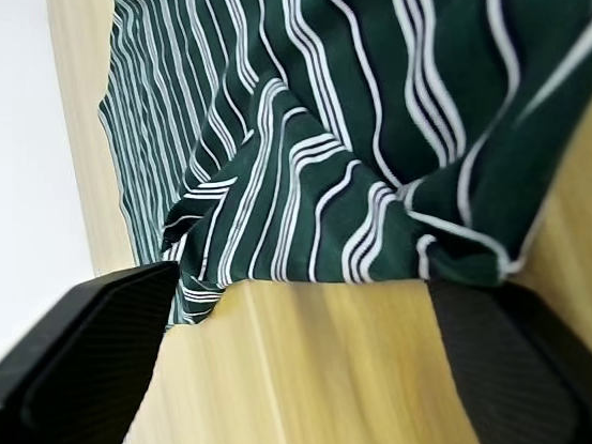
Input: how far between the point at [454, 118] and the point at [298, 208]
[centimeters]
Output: Roughly 5.6 cm
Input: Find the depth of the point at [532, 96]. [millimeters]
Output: Roughly 76 mm
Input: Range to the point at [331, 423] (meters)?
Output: Roughly 0.134 m
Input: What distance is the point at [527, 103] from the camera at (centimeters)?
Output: Roughly 7.7 cm
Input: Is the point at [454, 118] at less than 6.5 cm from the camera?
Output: No
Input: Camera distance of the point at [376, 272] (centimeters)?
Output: Roughly 8.7 cm
